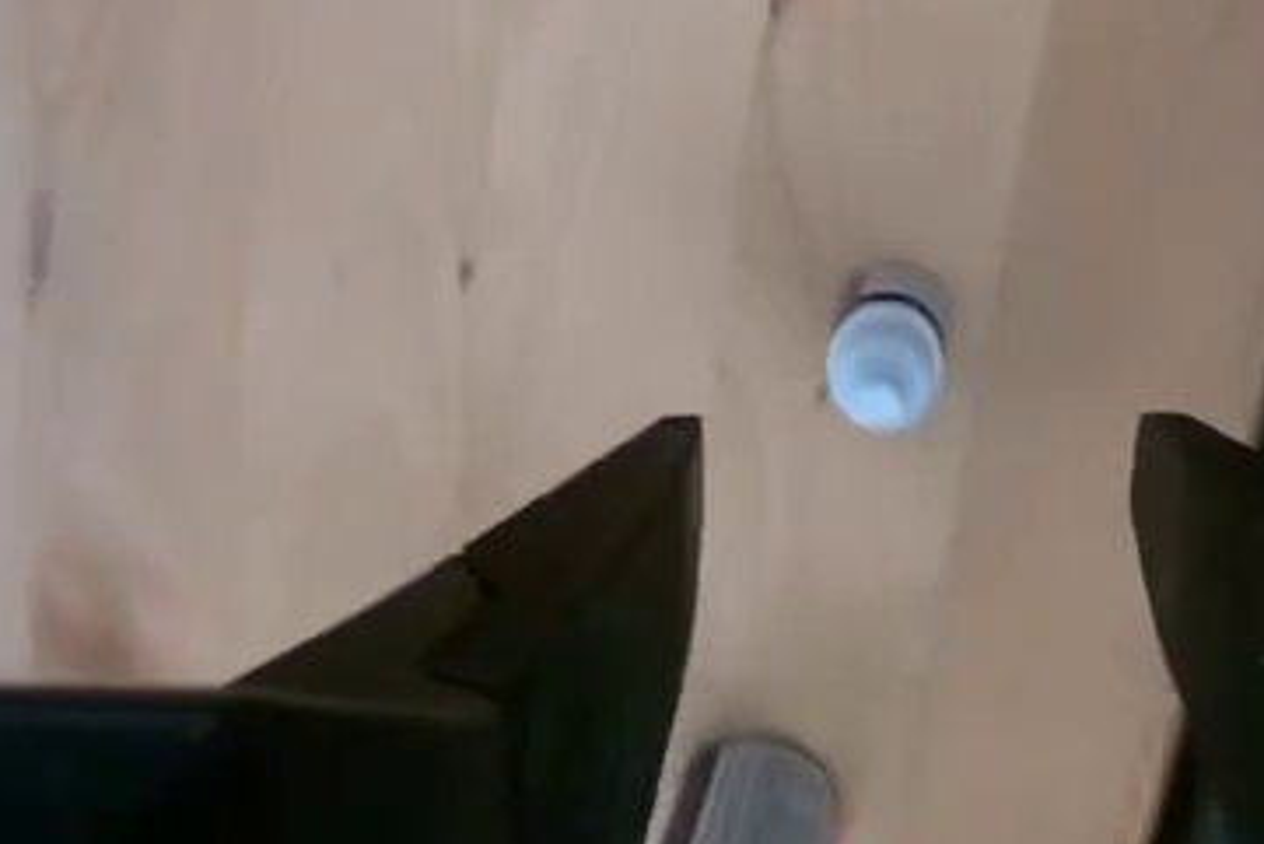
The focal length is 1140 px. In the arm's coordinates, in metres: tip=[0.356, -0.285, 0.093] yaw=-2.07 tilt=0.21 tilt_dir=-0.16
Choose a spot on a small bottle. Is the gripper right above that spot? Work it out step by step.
Small bottle: at (884, 358)
Spot straight below the gripper: (878, 332)
Error right in the image: about 0.001 m
Error up in the image: about -0.003 m
Image right, in the arm's axes = (cos(yaw), sin(yaw)) = (cos(-2.07), sin(-2.07)) = (-0.479, -0.878)
Image up, in the arm's axes = (-sin(yaw), cos(yaw)) = (0.878, -0.479)
Move = error right * image right + error up * image up = 0.001 * (-0.479, -0.878) + (-0.003) * (0.878, -0.479) = (-0.003, 0.001) m
New position = tip + move = (0.356, -0.285) + (-0.003, 0.001) = (0.353, -0.284) m
Length of the move = sqrt((-0.003)^2 + 0.001^2) = 0.003 m
Lined up (within 0.02 m)? 0.003 < 0.02, so yes
